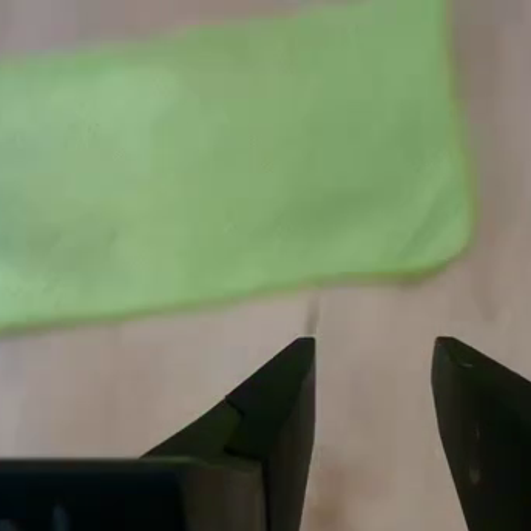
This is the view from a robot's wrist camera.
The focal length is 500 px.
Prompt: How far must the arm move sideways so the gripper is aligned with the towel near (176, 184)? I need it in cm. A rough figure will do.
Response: Left: 9 cm

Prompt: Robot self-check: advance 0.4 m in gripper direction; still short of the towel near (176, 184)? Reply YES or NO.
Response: NO

